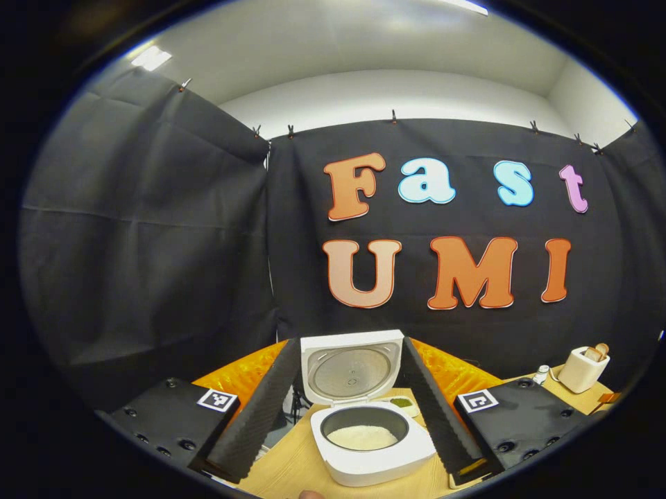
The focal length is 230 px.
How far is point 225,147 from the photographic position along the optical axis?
0.766 m

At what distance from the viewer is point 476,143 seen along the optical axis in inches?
26.25

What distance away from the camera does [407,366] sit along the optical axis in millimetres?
121

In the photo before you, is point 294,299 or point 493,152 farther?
point 294,299

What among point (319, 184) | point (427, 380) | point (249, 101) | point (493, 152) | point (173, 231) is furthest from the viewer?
point (249, 101)

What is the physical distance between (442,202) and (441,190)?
0.053 meters

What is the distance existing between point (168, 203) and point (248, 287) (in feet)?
1.629

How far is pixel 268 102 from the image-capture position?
113.8 cm

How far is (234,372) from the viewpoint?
9.6cm

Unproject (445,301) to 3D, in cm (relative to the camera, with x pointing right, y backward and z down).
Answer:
(40.0, -70.5, 21.6)

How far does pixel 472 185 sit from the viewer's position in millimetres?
679

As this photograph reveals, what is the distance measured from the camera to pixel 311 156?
979mm

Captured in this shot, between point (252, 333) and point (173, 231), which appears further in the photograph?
point (252, 333)

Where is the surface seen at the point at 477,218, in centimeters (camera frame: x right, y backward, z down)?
(51.7, -66.8, -12.7)

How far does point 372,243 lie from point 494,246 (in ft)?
1.518

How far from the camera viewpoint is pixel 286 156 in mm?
1047

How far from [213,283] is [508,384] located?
0.792m

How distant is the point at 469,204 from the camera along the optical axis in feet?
2.251

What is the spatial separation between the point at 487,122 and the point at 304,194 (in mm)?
944

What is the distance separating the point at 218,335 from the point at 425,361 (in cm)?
75.6

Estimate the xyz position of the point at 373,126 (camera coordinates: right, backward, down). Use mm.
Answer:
(179, -881, -658)

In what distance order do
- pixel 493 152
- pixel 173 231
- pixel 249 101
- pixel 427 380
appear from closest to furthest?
pixel 427 380 < pixel 173 231 < pixel 493 152 < pixel 249 101

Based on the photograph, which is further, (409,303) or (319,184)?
(319,184)
